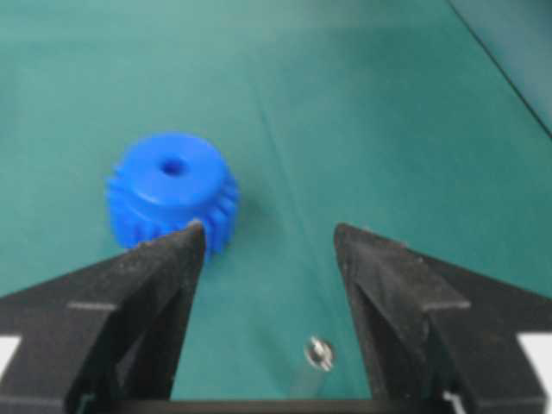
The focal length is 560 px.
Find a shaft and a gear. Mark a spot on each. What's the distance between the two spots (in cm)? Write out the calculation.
Shaft: at (319, 354), depth ≈ 25.1 cm
Gear: at (172, 194), depth ≈ 26.1 cm
Gap across the image ≈ 9.8 cm
Depth gap = 26.1 − 25.1 = 1.0 cm
Straight-line distance = √(gap across the image² + depth gap²) = √(9.8² + 1.0²) = 9.9 cm
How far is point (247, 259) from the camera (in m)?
0.293
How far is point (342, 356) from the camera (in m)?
0.263
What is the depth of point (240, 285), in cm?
28.1
